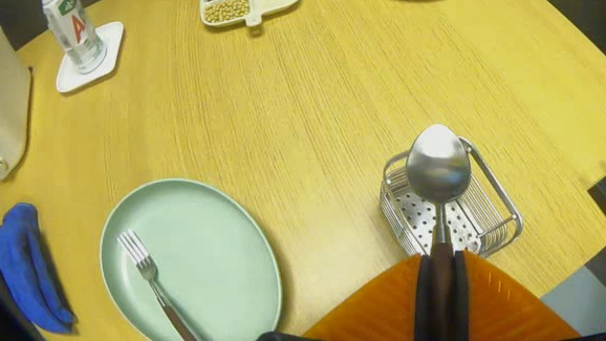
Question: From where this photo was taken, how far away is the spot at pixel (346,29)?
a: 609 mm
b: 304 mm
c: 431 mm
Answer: c

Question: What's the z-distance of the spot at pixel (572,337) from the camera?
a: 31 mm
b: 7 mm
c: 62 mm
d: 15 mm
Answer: c

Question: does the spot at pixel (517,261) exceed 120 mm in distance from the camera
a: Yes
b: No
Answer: a

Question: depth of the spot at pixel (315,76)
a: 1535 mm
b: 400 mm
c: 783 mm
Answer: b

